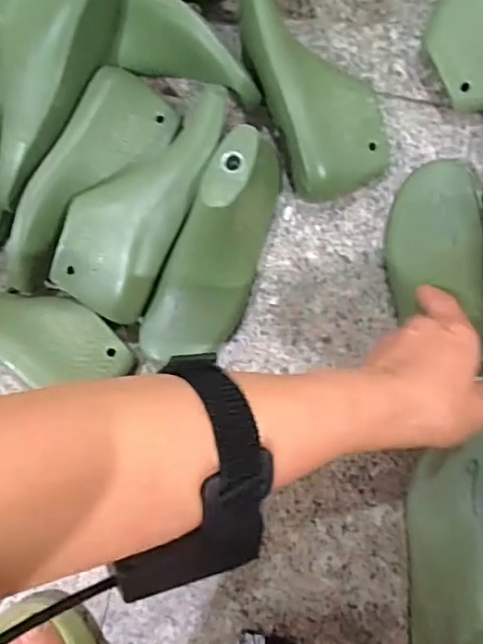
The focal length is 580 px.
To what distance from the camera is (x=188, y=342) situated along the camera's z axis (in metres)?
0.446

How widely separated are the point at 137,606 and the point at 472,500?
0.269 metres

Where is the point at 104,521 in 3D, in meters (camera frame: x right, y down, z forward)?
(-0.045, 0.065, 0.192)

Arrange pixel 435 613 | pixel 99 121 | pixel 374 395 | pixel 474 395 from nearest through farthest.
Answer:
pixel 374 395 → pixel 474 395 → pixel 435 613 → pixel 99 121

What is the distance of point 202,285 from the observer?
436 millimetres

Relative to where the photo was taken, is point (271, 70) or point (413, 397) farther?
point (271, 70)

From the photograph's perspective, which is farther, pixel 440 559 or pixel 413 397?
pixel 440 559

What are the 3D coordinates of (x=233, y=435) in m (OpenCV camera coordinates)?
(-0.003, 0.044, 0.227)

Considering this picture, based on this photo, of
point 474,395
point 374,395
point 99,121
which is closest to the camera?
point 374,395

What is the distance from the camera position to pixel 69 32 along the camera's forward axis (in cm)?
42.8

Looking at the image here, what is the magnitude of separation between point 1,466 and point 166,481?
0.058 metres

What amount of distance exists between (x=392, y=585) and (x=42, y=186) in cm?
39.7

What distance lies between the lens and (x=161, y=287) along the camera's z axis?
444 mm

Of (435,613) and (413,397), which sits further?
(435,613)

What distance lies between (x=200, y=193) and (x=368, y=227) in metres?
0.144

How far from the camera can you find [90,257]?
1.400 ft

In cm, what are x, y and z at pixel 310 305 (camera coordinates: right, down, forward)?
(5.5, -1.3, 46.2)

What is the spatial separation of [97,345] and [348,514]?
0.232 m

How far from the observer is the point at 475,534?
39.4 centimetres

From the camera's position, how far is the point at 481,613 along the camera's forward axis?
370 mm

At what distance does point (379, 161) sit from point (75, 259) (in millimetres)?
242

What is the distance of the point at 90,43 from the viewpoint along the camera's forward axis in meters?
0.439

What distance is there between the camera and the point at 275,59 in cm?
41.0
